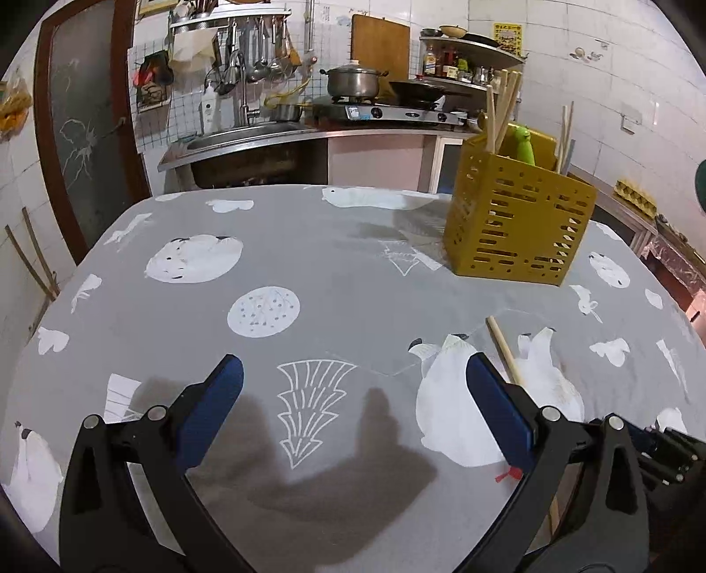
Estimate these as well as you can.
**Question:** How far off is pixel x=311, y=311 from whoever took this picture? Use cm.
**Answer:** 22.1 cm

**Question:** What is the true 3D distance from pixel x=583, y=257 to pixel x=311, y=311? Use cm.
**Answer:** 41.1 cm

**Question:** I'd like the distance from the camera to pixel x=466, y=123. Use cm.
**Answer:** 151.4 cm

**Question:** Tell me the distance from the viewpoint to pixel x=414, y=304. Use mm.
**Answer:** 233 mm

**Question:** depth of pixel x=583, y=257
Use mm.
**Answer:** 314 mm

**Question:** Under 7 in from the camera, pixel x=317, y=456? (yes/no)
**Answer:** yes

